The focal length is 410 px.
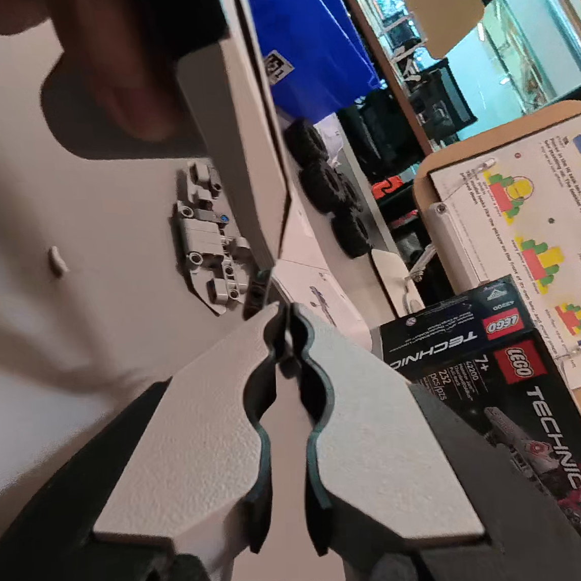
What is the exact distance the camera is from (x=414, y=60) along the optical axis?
2257mm

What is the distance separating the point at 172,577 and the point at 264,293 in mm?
100

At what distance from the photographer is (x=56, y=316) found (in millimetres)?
158

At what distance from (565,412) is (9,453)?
14.53 inches

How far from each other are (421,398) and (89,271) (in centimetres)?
15.3

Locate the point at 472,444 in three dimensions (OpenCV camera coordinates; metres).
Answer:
(0.035, 0.030, 0.076)

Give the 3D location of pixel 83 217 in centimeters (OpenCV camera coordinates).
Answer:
(-9.5, -3.2, 19.4)

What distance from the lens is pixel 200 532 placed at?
2.38 inches

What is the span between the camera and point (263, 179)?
0.122 meters

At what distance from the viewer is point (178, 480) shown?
68mm

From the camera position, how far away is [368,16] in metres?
1.996

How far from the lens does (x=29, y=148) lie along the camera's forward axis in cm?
18.9

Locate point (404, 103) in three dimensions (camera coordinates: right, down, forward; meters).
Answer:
(0.465, -0.746, 1.797)

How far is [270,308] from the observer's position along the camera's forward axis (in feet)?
0.409

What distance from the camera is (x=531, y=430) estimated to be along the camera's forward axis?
0.329m
